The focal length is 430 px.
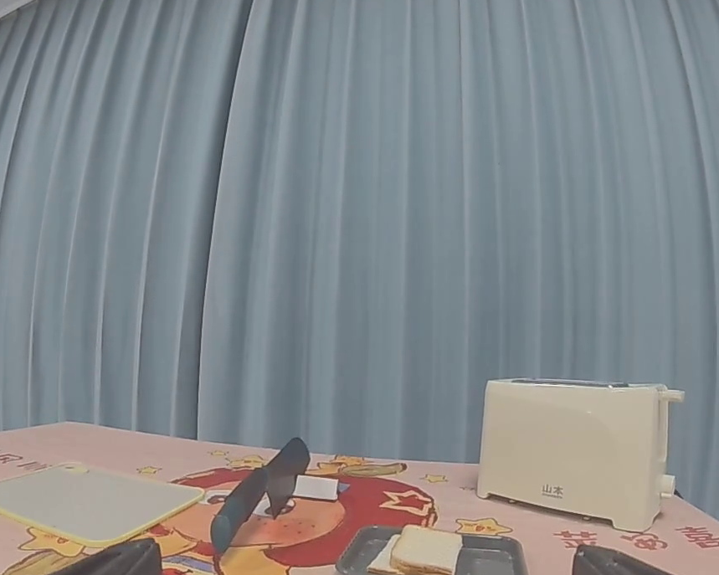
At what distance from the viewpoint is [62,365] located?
147.5 cm

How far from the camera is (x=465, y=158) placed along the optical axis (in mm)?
1280

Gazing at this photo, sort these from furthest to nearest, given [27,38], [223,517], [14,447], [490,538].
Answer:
[27,38] → [14,447] → [490,538] → [223,517]

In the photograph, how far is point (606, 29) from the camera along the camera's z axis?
4.099ft

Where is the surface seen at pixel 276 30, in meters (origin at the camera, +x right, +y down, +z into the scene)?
(-0.313, -0.978, 1.526)

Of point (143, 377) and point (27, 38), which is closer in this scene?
point (143, 377)

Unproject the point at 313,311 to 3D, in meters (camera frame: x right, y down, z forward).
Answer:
(-0.143, 0.075, 1.338)

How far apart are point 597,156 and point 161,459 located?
1370 mm

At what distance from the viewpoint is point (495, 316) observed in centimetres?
120.7

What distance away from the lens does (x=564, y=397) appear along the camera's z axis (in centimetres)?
46.9

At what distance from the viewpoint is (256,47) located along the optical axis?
1508 millimetres

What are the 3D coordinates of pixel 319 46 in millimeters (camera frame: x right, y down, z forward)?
(-147, -876, 1485)

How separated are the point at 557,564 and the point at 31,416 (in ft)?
6.405

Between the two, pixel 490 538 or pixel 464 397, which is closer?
pixel 490 538

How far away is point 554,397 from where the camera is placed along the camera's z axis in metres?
0.478

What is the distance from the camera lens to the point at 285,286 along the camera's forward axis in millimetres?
1359

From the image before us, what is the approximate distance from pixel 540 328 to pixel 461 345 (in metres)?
0.229

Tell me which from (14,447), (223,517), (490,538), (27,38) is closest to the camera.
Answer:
(223,517)

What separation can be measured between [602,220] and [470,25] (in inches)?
31.16

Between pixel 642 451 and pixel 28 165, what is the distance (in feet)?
7.832

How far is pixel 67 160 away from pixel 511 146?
69.95 inches

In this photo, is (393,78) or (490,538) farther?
(393,78)

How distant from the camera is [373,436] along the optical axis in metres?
1.226
